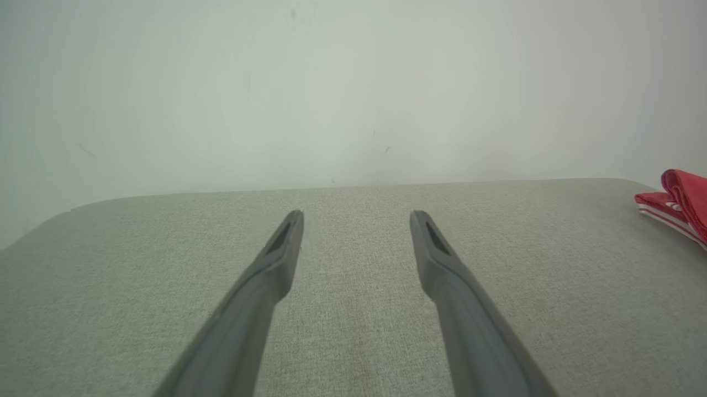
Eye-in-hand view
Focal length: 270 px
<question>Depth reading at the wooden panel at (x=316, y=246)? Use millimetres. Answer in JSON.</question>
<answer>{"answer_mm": null}</answer>
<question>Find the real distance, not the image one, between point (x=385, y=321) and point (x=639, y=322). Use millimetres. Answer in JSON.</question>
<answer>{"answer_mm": 217}</answer>
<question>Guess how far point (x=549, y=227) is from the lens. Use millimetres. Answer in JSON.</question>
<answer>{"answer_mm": 325}</answer>
